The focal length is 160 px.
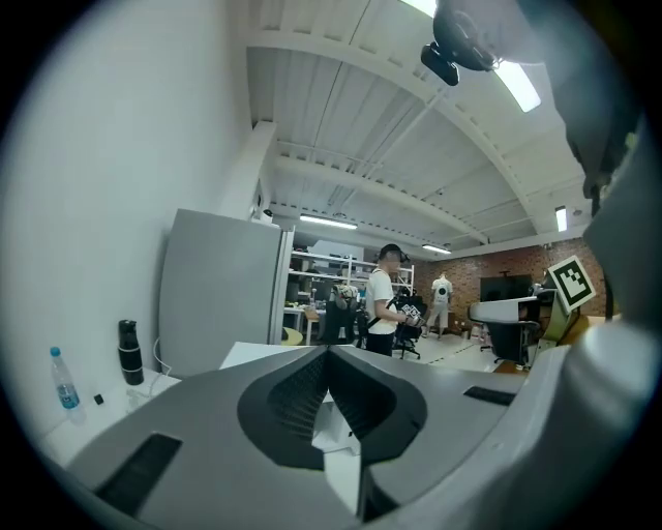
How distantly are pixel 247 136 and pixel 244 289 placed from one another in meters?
1.62

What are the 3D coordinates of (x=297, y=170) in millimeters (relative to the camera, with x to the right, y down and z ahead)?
(-494, -1363, 2024)

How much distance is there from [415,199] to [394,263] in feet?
6.00

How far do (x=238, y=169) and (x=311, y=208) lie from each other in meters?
2.47

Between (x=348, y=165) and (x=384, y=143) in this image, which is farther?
(x=348, y=165)

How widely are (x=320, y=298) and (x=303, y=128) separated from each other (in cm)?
271.0

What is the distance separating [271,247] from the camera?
0.67 metres

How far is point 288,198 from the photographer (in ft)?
10.44

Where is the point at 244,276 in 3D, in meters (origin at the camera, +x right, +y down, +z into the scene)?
(-0.368, 0.050, 0.612)

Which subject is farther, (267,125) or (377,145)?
(377,145)

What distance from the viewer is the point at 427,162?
1681 millimetres

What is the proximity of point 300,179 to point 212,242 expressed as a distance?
7.888 ft

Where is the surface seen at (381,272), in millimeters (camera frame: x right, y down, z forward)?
(460, 71, 1423)

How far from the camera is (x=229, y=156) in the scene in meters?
1.02

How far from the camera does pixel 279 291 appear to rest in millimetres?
660

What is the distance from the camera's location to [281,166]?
1.97m

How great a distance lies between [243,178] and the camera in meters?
1.21

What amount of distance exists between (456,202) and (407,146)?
1.67m

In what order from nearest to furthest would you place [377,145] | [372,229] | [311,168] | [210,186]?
1. [210,186]
2. [377,145]
3. [311,168]
4. [372,229]

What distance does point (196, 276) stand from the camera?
523 mm

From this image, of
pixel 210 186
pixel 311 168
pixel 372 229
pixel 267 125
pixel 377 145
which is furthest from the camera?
pixel 372 229

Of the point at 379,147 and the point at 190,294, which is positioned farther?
the point at 379,147

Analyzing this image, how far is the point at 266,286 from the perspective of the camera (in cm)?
65.0
